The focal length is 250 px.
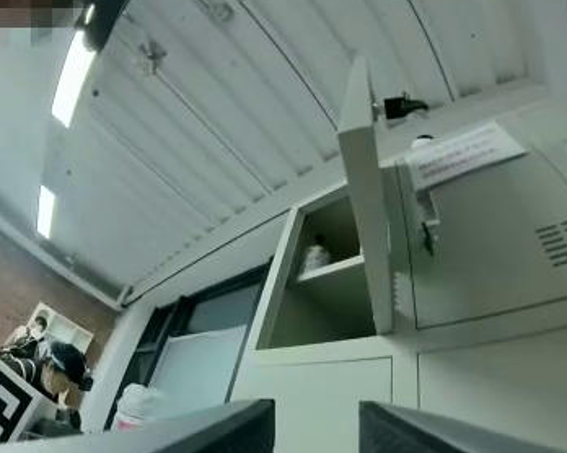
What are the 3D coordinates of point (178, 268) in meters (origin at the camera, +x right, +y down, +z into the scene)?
(-1.273, 0.463, 2.876)

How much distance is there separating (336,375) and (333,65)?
1580 millimetres

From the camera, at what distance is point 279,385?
12.76 inches

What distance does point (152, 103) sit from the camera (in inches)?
68.42

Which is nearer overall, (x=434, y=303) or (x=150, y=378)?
(x=434, y=303)

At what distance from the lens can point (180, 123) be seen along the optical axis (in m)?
1.816

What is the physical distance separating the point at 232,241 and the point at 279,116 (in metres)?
1.118

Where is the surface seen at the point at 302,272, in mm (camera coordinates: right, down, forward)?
(45, 112, 591)

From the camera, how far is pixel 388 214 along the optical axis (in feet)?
1.436

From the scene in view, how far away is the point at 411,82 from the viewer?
1.282m

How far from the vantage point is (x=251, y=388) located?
0.353 m

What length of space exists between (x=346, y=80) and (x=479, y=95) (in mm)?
787

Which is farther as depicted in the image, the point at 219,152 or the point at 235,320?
the point at 235,320

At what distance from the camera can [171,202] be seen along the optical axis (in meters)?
2.424

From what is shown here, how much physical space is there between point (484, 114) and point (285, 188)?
1.426 metres

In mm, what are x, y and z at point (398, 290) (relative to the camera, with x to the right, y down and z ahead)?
(159, 85, 309)

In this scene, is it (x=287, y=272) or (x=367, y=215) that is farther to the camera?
(x=287, y=272)

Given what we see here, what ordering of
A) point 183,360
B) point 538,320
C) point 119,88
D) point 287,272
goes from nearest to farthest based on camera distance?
1. point 538,320
2. point 287,272
3. point 119,88
4. point 183,360

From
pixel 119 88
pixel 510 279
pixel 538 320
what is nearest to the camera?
pixel 538 320

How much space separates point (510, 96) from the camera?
997 mm

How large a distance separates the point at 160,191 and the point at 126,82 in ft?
3.342

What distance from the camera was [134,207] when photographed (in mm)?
2585

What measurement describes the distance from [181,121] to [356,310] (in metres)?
1.847
